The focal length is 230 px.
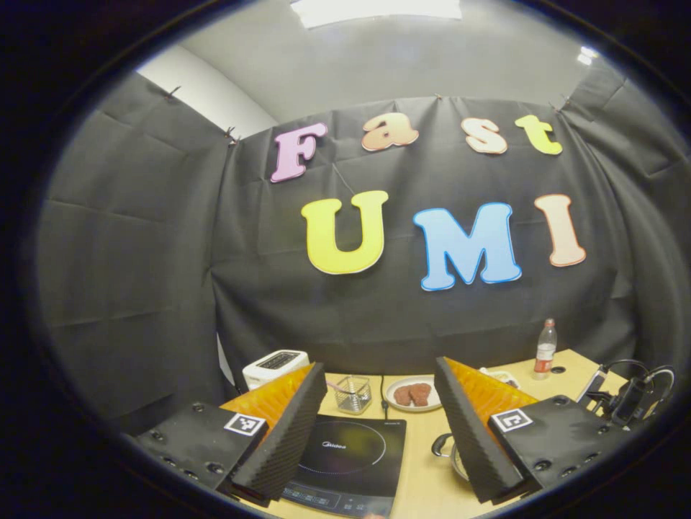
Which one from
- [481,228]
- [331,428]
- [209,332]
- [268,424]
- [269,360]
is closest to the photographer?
[268,424]

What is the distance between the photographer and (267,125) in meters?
2.267

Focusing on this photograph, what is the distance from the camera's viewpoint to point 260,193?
1.049 m

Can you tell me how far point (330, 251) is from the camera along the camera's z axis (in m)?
0.901

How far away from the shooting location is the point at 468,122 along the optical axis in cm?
80.9

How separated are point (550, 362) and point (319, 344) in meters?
0.859

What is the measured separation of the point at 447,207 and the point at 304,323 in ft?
2.521

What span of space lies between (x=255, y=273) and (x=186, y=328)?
0.442 metres

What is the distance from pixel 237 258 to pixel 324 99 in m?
2.393

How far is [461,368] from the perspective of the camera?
0.117 metres

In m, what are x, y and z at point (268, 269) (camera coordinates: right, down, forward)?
(-0.335, 0.050, 0.962)

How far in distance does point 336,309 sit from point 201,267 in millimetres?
691

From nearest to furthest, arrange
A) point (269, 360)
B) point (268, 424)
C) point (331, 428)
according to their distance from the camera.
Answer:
point (268, 424) < point (331, 428) < point (269, 360)

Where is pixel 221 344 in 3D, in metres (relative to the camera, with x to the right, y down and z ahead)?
(-0.654, 0.485, 0.987)

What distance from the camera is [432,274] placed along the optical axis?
77.8 cm

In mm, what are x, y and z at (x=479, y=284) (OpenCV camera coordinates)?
(473, 101, 716)

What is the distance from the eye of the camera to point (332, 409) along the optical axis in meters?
0.575

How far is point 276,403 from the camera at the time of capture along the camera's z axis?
0.096m

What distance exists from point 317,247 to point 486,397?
86.8 centimetres

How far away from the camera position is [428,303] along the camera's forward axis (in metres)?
0.768

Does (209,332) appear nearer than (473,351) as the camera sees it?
No

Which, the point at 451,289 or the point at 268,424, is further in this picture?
the point at 451,289
